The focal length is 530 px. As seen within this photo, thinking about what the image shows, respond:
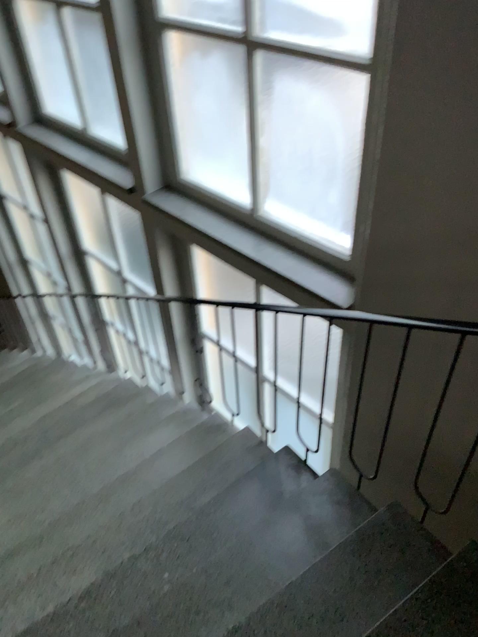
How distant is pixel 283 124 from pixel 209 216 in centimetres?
78

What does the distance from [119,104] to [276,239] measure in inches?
44.5

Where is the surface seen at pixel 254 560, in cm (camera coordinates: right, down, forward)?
(6, 95, 203)

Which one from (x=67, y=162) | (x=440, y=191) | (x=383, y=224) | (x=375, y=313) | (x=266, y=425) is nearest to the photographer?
(x=440, y=191)

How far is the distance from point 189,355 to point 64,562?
1787 mm

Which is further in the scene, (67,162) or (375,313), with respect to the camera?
(67,162)

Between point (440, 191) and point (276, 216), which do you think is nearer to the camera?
point (440, 191)

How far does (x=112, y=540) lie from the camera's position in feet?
8.06

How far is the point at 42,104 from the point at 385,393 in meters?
3.40

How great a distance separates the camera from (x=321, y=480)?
7.72ft

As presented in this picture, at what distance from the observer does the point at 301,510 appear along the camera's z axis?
2.21 meters

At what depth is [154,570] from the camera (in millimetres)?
2164

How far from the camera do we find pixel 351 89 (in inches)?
79.4

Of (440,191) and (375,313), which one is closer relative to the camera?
(440,191)

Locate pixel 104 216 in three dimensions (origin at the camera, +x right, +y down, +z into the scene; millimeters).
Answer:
(-1124, -803, 4477)

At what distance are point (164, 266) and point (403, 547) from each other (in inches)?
91.7

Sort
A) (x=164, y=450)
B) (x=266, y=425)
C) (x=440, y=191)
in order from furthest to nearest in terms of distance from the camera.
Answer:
(x=266, y=425)
(x=164, y=450)
(x=440, y=191)

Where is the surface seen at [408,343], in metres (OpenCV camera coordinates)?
(0.66, 0.12, 2.05)

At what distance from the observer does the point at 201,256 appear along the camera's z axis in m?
3.59

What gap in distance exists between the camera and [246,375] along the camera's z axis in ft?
12.0

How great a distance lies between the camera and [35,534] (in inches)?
107

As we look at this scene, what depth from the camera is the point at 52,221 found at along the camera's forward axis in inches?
193

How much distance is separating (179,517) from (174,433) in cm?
84
